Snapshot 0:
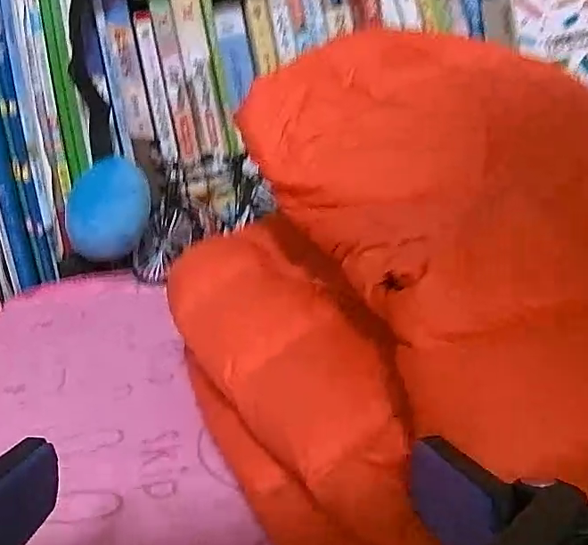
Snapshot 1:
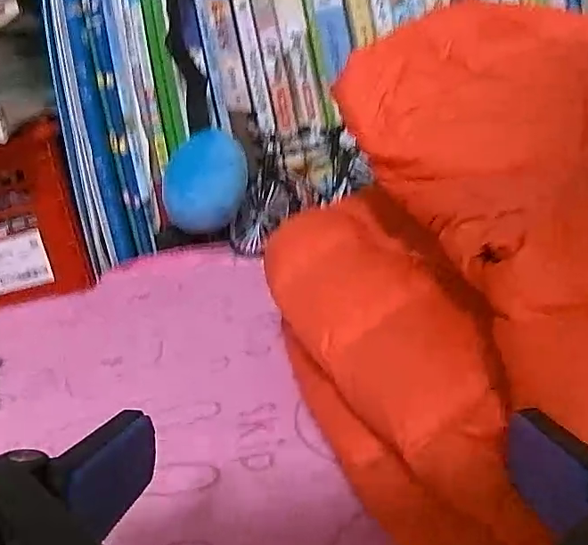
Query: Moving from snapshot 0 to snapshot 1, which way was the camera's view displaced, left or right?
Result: left
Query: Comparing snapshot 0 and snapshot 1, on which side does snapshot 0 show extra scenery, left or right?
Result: right
